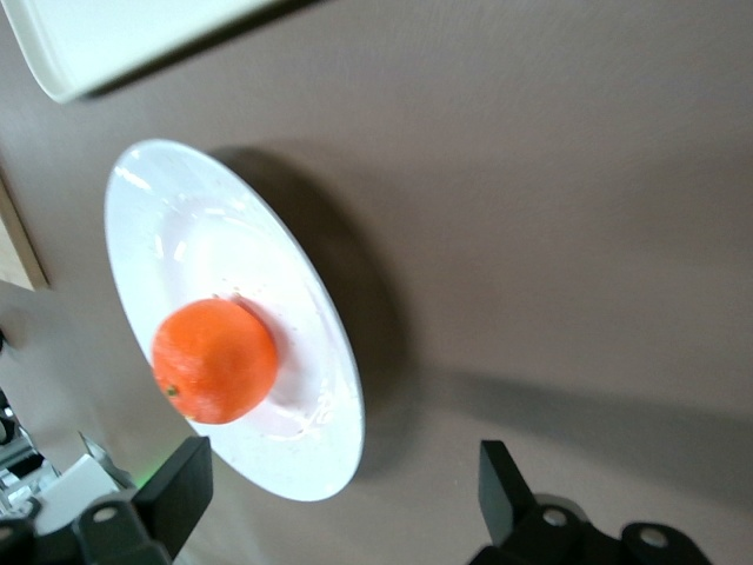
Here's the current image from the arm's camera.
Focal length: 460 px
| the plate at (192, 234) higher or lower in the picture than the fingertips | higher |
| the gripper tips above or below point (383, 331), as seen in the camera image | below |
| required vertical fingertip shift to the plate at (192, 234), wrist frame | up by 76 millimetres |
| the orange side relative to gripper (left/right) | left |
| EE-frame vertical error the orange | up by 13 millimetres |
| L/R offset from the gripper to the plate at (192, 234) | left by 106 millimetres |
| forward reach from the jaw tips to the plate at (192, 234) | 133 millimetres |
